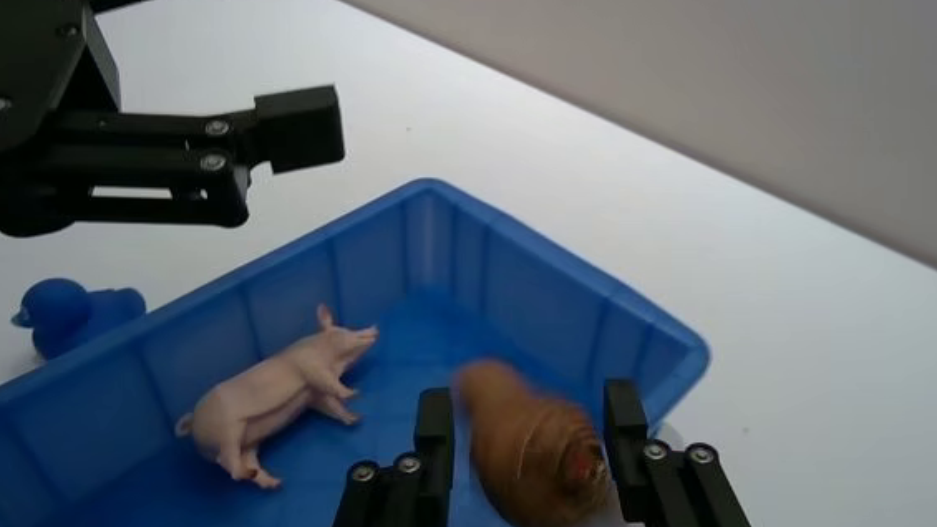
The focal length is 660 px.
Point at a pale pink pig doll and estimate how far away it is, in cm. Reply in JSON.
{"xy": [281, 398], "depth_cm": 28.5}
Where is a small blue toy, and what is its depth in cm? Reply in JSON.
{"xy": [67, 315], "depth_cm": 30.7}
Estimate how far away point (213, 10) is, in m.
0.667
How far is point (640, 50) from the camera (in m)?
0.529
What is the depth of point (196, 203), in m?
0.139
